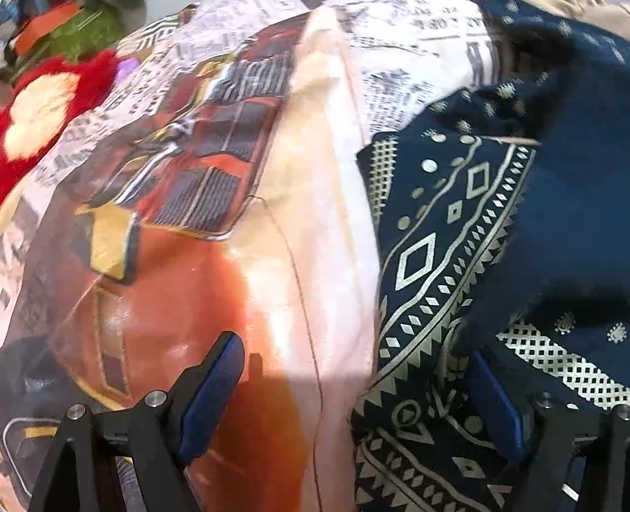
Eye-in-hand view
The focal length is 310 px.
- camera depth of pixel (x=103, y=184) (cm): 14
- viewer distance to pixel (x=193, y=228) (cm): 15
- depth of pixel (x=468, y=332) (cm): 9
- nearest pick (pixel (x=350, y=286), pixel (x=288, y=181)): pixel (x=350, y=286)
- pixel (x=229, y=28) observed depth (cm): 27
